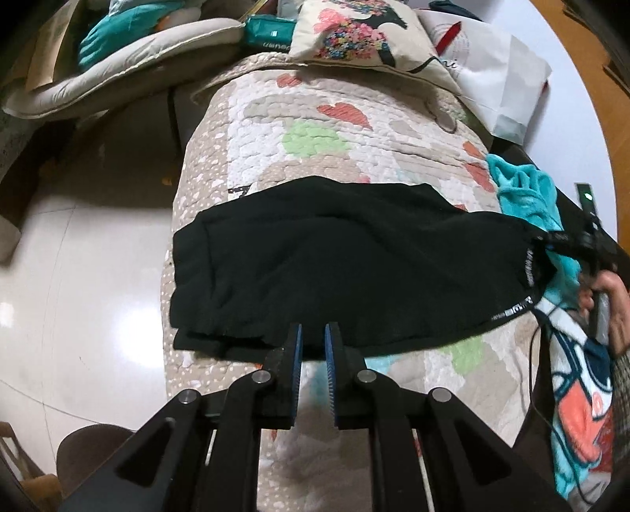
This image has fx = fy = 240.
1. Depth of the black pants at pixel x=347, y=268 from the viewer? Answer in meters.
Depth: 0.204 m.
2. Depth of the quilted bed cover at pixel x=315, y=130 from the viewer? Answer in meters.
Depth: 0.302 m.
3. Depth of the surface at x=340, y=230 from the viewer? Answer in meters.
Depth: 0.216 m.
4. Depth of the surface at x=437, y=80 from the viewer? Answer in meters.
Depth: 0.350 m.
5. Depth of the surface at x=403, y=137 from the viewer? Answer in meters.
Depth: 0.365 m.
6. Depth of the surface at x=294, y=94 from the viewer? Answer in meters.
Depth: 0.333 m.
